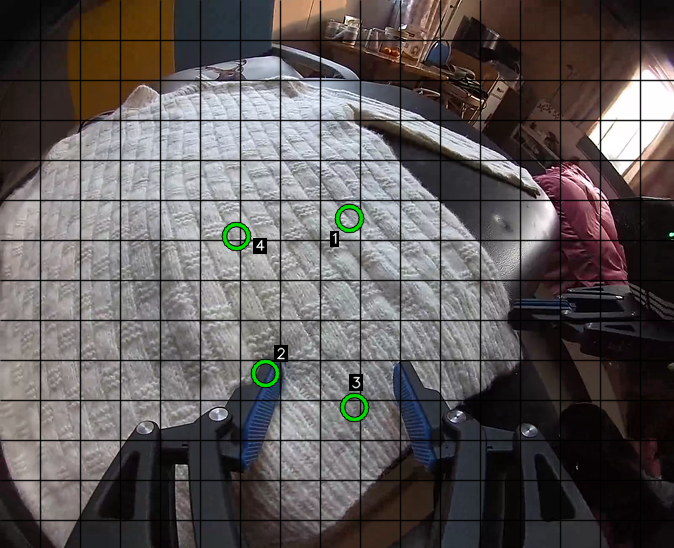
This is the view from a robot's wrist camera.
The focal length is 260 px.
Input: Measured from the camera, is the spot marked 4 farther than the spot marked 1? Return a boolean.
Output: False
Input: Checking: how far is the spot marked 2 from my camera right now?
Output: Around 105 millimeters.
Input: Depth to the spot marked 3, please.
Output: About 121 millimeters.
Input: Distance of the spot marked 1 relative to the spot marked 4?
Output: I'd say 83 millimeters.
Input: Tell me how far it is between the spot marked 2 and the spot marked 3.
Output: My estimate is 48 millimeters.
